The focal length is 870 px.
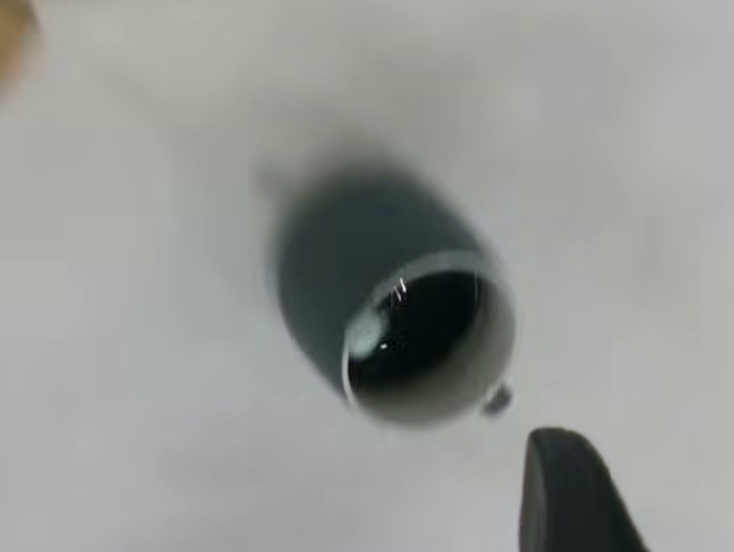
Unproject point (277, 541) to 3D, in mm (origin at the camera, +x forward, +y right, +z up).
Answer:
(499, -52, -153)

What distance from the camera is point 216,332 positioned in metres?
0.419

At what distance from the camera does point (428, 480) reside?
52.2 cm

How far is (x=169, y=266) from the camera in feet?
1.286

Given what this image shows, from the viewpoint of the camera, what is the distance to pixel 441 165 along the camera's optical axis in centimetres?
42.2

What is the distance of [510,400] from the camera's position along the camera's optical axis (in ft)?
1.682

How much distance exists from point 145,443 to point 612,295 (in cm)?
27.3

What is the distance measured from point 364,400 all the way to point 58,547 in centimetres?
19.0

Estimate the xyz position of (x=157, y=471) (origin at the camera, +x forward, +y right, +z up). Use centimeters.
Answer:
(44.5, -10.8, -10.1)

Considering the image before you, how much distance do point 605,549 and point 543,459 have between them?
2.4 centimetres

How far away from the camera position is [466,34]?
1.295 ft

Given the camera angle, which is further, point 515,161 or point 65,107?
point 515,161

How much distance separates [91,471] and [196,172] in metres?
0.164

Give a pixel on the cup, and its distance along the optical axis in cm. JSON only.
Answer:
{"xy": [353, 249], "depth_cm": 36.7}

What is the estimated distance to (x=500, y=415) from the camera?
1.692ft

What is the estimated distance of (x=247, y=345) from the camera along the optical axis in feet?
1.408

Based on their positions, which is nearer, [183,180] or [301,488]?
[183,180]

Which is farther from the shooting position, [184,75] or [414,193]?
[414,193]
